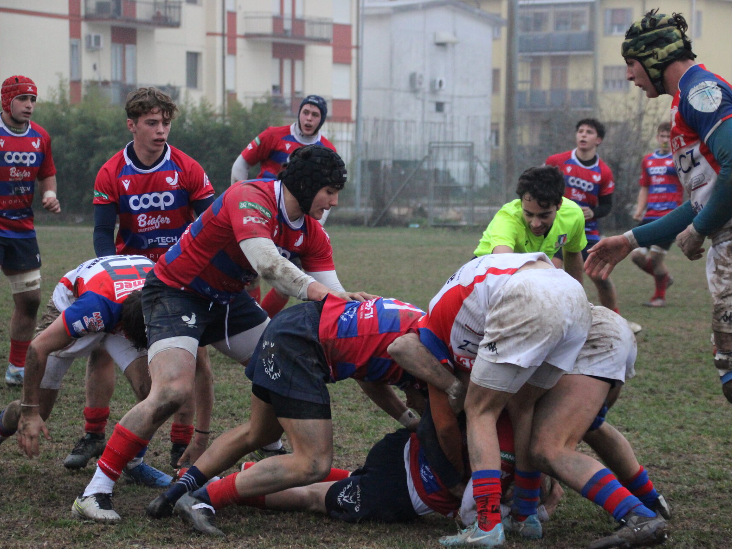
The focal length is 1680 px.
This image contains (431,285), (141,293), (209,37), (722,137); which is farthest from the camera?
(209,37)

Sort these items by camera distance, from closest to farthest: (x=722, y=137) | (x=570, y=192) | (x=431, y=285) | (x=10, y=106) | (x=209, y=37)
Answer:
(x=722, y=137) → (x=10, y=106) → (x=570, y=192) → (x=431, y=285) → (x=209, y=37)

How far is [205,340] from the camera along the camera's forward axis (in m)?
8.63

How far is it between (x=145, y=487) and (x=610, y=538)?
112 inches

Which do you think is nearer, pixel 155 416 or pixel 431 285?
pixel 155 416

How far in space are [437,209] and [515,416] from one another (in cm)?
3934

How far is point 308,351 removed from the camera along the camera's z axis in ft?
23.5

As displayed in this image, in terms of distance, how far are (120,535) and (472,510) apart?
1452mm

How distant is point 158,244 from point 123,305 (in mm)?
2435

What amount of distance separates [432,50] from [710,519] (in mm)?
70035

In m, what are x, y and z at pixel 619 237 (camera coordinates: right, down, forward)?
(1.10, -0.16, 7.27)

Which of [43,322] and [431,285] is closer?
[43,322]

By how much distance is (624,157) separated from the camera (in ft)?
138

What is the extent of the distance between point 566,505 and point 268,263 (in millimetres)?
1851

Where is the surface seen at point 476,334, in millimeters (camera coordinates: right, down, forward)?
(445, 243, 6785)

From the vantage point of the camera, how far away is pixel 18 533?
274 inches

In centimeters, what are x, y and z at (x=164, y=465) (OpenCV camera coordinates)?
(-109, 103, 909)

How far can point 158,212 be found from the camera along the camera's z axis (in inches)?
405

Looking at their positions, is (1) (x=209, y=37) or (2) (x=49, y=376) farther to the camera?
(1) (x=209, y=37)

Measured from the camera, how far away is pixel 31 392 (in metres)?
7.74

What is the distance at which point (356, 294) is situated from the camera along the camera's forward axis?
7813 mm

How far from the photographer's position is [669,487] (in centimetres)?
831

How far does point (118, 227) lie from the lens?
34.8 feet
